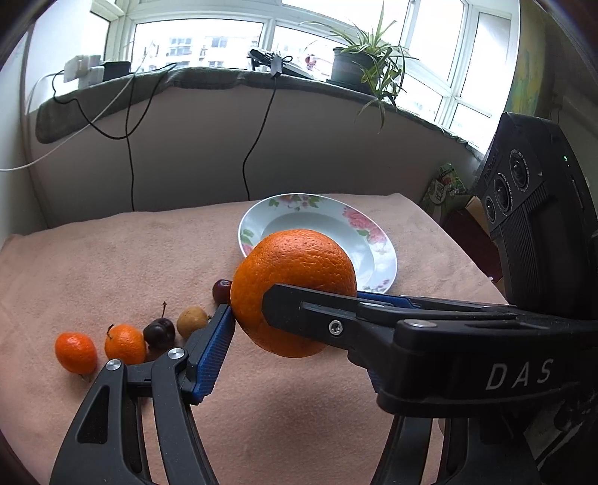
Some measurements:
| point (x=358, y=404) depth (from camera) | 15cm |
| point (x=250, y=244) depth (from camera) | 23cm |
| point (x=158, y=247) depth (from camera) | 23cm |
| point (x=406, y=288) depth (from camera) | 26cm |
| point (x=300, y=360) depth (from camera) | 17cm |
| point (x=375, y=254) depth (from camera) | 26cm |
